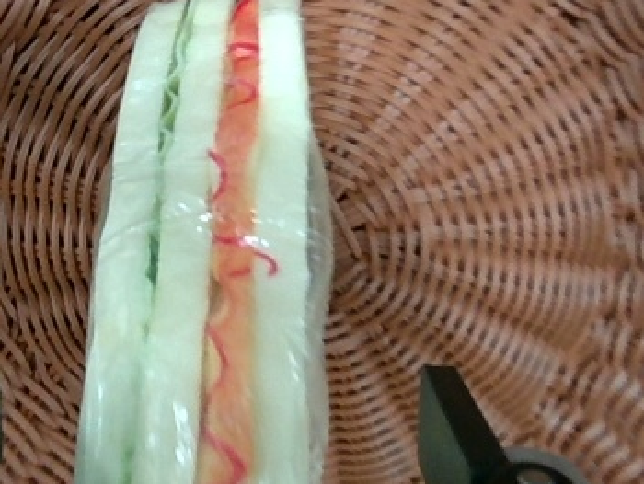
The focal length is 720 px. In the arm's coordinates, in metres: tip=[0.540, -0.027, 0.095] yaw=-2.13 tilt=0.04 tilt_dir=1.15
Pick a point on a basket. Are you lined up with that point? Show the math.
Basket: pixel (571, 96)
Spot straight below the gripper: (215, 376)
Error right in the picture ≈ 0.107 m
Error up in the picture ≈ 0.055 m
Picture right, in the arm's axes = (cos(yaw), sin(yaw)) = (cos(-2.13), sin(-2.13)) = (-0.531, -0.848)
Picture up, in the arm's axes = (-sin(yaw), cos(yaw)) = (0.848, -0.531)
Move = error right × picture right + error up × picture up = 0.107 × (-0.531, -0.848) + 0.055 × (0.848, -0.531) = (-0.010, -0.120) m
Goal = tip + move = (0.540, -0.027) + (-0.010, -0.120) = (0.530, -0.147) m
Length of the move = √((-0.010)² + (-0.120)²) = 0.120 m
Lined up (within 0.02 m)? 0.120 ≥ 0.02, so no
